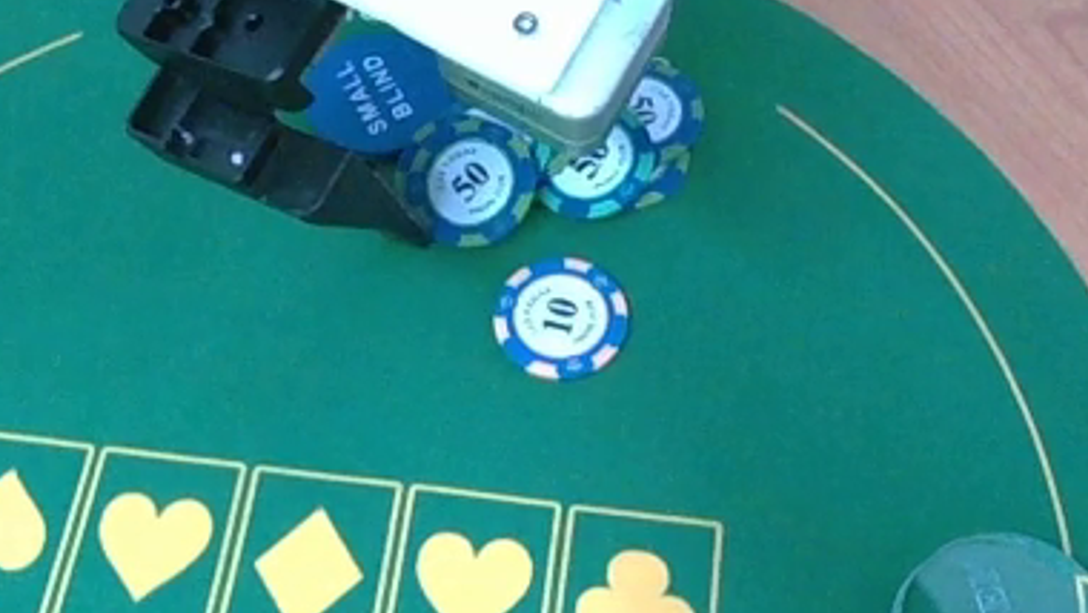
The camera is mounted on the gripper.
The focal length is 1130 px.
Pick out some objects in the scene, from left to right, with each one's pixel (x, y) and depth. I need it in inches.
1. blue poker chip: [556, 319], 13.3 in
2. blue poker chip: [611, 179], 13.7 in
3. blue poker chip: [671, 176], 13.9 in

